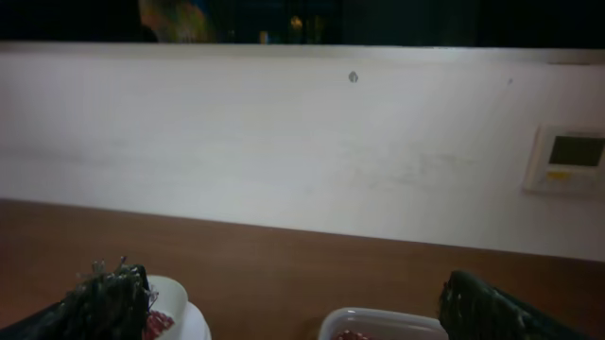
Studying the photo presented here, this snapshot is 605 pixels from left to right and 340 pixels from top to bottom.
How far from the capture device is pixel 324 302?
0.474 meters

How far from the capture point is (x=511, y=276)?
1.793 feet

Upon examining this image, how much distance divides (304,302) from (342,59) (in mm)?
433

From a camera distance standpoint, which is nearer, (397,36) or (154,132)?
(397,36)

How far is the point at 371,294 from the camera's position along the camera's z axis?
49.3 centimetres

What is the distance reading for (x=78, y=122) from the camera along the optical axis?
0.718 meters

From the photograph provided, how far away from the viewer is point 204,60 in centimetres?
62.5

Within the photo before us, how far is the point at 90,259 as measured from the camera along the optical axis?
22.27 inches

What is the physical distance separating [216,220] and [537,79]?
2.305 ft

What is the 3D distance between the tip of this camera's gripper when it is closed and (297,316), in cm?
39.3

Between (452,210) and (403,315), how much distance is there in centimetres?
34.5

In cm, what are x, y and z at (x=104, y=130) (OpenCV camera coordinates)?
(-45.7, -9.0, 71.3)

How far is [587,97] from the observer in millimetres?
525

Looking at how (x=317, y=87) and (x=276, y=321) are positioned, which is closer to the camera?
(x=276, y=321)

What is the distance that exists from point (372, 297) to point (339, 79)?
39.2 cm

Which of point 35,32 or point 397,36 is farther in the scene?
point 35,32

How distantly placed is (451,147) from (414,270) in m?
0.243

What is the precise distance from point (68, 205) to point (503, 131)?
101.3cm

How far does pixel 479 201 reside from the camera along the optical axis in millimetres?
608

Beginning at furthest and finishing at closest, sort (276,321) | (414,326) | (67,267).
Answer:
(67,267) > (276,321) > (414,326)

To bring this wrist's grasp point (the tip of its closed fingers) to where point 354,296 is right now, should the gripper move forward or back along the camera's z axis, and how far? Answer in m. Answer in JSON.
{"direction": "forward", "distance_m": 0.395}

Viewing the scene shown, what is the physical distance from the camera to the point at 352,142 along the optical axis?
2.032 feet

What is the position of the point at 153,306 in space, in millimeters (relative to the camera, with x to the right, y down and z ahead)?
(-186, 174, 387)

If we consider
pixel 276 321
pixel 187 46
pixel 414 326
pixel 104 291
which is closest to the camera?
pixel 104 291

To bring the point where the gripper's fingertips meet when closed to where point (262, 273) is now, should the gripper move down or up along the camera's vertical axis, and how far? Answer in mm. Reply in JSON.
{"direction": "down", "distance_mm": 149}

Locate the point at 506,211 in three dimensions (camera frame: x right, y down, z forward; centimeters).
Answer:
(41.0, 8.3, 60.4)

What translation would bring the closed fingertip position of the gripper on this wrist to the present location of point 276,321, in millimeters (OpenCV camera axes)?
(-33, 181, 339)
